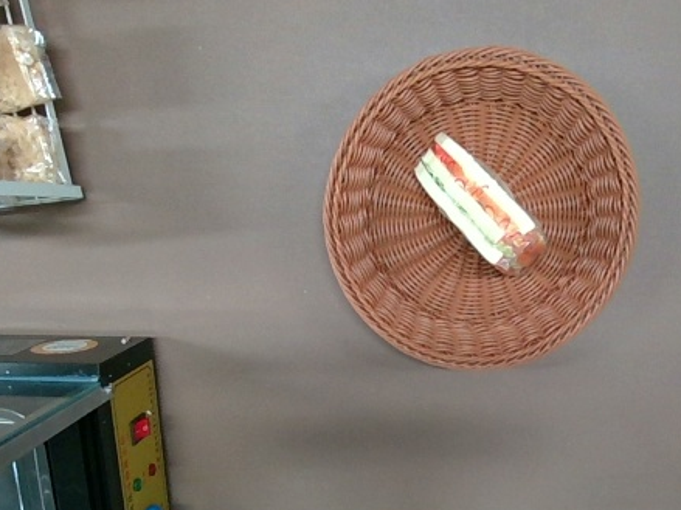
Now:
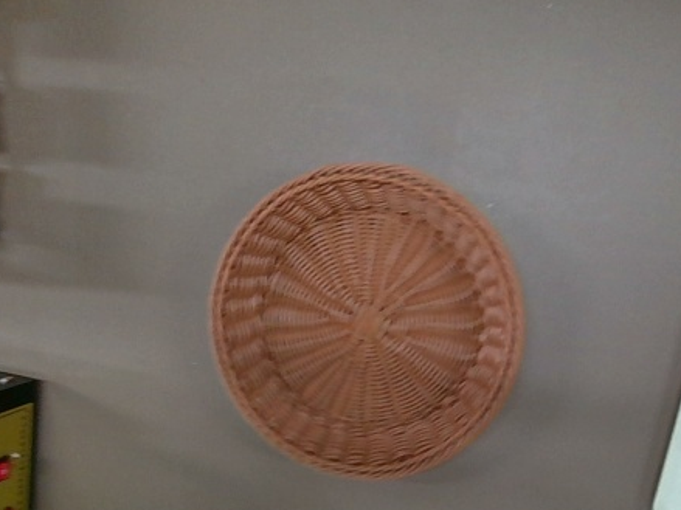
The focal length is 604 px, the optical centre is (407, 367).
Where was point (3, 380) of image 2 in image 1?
[123, 341]
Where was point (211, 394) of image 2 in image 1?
[327, 319]
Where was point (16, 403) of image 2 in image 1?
[142, 360]
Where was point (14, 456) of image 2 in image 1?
[148, 413]
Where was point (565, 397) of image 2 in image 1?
[673, 258]
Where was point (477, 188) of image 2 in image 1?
[564, 62]
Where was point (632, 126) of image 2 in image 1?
out of view
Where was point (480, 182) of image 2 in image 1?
[566, 55]
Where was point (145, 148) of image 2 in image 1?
[222, 79]
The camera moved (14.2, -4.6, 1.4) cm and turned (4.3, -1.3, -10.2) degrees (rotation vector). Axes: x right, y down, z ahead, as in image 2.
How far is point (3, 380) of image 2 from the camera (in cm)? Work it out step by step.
Same point in image 1: (123, 341)
Lens distortion: small
Corrected for the turn = (123, 341) rotated by (-4.3, 1.3, 10.2) degrees = (145, 338)
Shift in x = 145 - 3 = 142 px
Pixels from centre = 145 - 407 = -262 px
Depth = (focal length × move right - pixels from centre × move ahead) / shift = (604 × 14.2 - (-262) × 1.4) / 142 = (8576.8 - (-366.8)) / 142 = 8943.6 / 142 = 63.0 cm
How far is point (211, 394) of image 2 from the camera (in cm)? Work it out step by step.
Same point in image 1: (327, 319)
Lens distortion: small
Corrected for the turn = (327, 319) rotated by (-4.3, 1.3, 10.2) degrees = (347, 352)
Shift in x = 347 - 211 = 136 px
Pixels from centre = 347 - 407 = -60 px
Depth = (focal length × move right - pixels from centre × move ahead) / shift = (604 × 14.2 - (-60) × 1.4) / 136 = (8576.8 - (-84)) / 136 = 8660.8 / 136 = 63.7 cm
